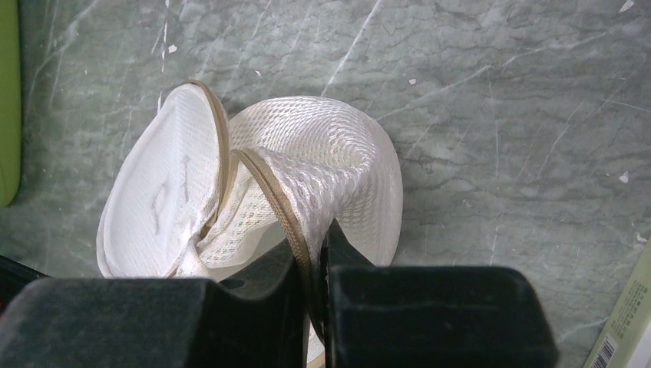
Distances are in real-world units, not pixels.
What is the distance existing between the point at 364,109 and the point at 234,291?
0.607ft

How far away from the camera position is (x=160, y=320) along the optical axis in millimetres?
31

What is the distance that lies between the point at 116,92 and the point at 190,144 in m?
0.135

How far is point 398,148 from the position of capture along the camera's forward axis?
0.747 feet

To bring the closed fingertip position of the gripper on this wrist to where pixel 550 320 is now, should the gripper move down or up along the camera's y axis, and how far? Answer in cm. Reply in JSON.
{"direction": "down", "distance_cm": 6.9}

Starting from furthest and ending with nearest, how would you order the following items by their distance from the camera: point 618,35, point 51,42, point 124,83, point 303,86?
point 51,42
point 124,83
point 303,86
point 618,35

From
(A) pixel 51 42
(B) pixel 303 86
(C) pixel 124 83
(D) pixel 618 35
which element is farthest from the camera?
(A) pixel 51 42

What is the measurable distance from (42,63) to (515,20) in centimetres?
42.4

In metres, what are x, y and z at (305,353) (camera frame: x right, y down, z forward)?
(-0.008, 0.052, 0.100)

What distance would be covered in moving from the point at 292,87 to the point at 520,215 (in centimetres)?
17.8

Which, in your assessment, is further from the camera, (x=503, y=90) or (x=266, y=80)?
(x=266, y=80)

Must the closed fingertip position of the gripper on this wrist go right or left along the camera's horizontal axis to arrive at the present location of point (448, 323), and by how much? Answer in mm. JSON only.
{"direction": "right", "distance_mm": 17}

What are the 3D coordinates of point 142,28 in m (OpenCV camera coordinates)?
(-0.165, -0.134, 0.287)

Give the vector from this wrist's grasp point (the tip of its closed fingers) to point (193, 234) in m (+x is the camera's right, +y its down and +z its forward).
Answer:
(-0.081, 0.014, 0.061)

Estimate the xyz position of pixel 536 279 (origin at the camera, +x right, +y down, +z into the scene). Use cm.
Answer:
(12.9, 6.1, 20.9)

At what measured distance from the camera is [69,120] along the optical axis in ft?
1.076

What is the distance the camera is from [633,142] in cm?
18.5

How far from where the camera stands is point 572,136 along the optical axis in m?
0.195

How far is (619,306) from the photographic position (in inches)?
7.47

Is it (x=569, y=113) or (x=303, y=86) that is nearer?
(x=569, y=113)

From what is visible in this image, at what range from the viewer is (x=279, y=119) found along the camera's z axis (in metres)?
0.214

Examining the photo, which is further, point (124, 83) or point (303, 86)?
point (124, 83)

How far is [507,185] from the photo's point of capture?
0.209 metres

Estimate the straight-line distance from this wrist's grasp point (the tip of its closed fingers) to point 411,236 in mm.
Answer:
104

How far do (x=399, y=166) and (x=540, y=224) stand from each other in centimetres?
9.4

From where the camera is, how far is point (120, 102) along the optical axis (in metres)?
0.304

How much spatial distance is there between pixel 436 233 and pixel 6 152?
1.388 feet
